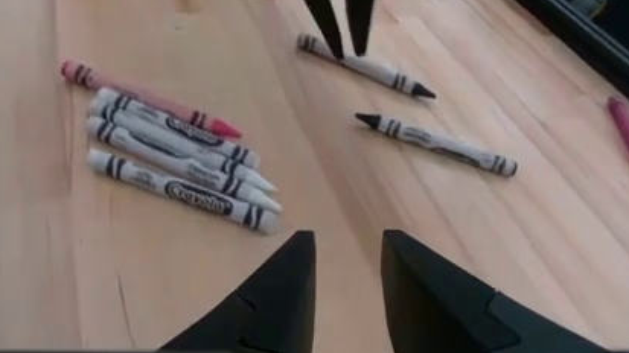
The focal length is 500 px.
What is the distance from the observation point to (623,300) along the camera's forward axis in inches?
9.03

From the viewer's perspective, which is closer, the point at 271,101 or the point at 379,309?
the point at 379,309

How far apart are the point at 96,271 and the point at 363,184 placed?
0.12m

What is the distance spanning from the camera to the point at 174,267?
0.595 ft

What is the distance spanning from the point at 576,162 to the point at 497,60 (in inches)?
4.09

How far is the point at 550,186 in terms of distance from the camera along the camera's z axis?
276mm

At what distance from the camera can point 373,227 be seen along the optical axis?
0.22 metres

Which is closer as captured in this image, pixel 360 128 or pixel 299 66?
pixel 360 128

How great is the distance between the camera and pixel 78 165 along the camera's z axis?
20.2 cm

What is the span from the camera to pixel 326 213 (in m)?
0.22

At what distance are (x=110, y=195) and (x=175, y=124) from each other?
4.6 cm

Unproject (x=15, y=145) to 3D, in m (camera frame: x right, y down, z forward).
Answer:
(-0.124, -0.013, 0.200)

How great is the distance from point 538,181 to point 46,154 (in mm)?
247

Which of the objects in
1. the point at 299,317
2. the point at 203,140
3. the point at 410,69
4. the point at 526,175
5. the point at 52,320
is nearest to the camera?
the point at 299,317

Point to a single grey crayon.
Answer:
[320, 49]

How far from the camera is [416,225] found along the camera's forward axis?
0.23 meters

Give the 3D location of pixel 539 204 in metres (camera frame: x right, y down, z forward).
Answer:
(0.119, 0.015, 0.262)

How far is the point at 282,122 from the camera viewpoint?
254 mm
